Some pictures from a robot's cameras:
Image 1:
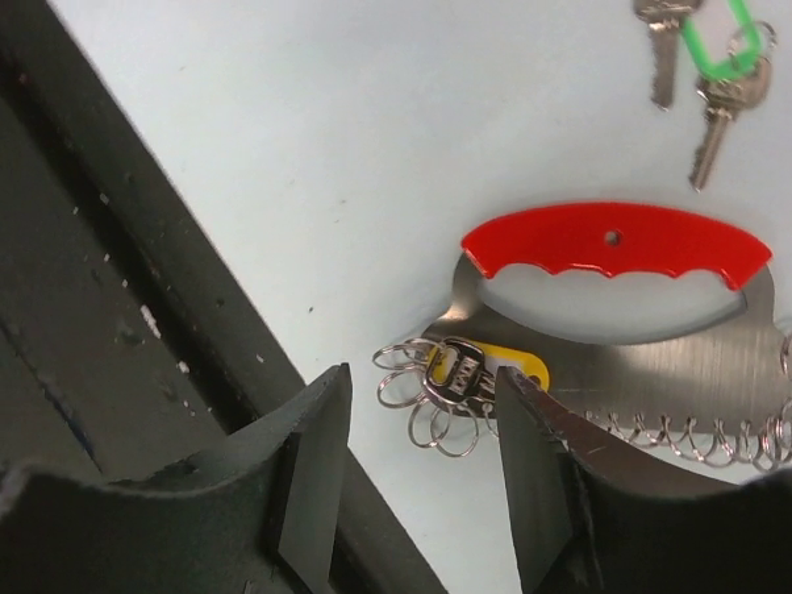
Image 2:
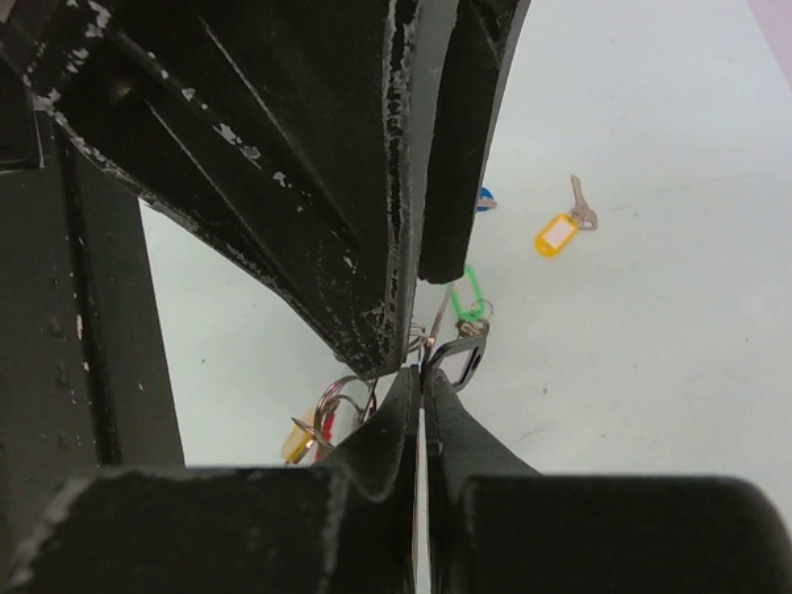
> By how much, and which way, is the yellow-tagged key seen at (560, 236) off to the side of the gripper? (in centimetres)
right by 11.2 cm
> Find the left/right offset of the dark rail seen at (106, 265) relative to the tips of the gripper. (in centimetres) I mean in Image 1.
left by 13.9 cm
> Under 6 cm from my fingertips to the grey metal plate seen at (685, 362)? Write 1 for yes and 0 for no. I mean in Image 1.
0
